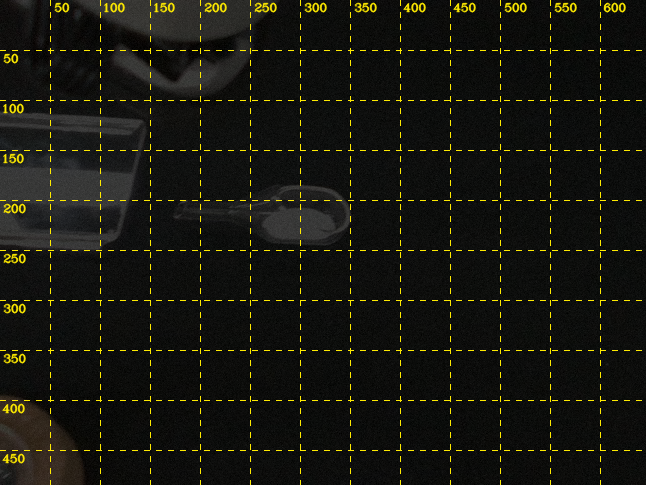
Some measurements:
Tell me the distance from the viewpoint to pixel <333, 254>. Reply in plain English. Measured from the camera, pixel <333, 254> is 0.380 m away.
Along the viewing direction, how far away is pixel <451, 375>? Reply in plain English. From where the picture was taken, pixel <451, 375> is about 0.342 m away.
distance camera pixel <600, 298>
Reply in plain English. Pixel <600, 298> lies at roughly 0.373 m from the camera.
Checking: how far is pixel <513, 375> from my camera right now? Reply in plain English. The depth of pixel <513, 375> is 0.344 m.
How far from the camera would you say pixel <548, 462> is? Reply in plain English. The depth of pixel <548, 462> is 0.320 m.
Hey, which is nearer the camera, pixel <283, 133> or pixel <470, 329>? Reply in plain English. Looking at pixel <283, 133> and pixel <470, 329>, the camera sits closer to pixel <470, 329>.
